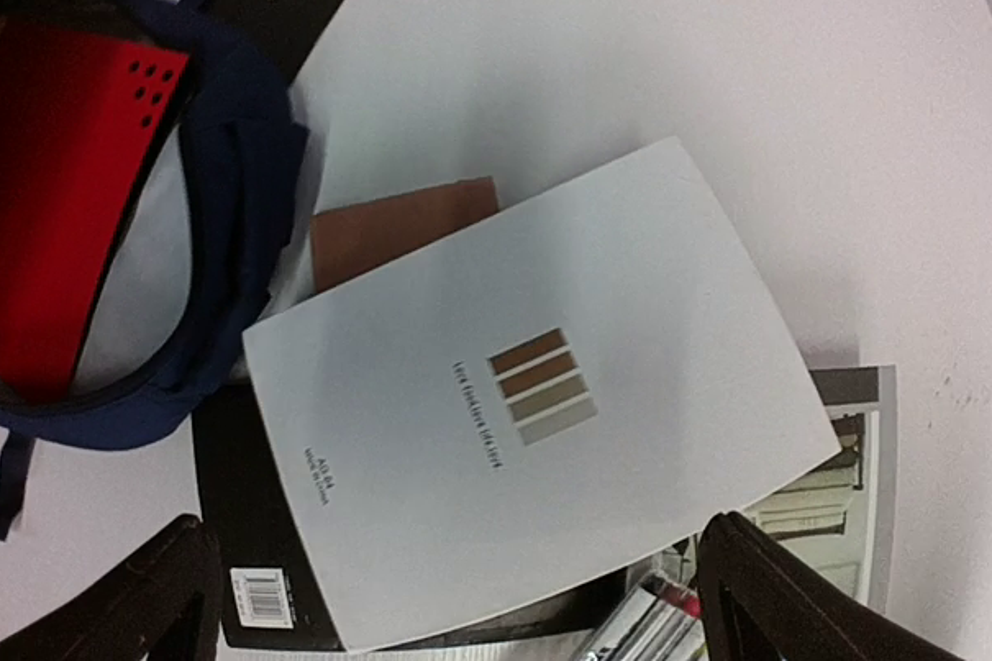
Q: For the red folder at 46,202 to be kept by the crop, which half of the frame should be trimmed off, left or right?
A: right
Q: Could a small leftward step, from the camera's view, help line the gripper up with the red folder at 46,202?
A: yes
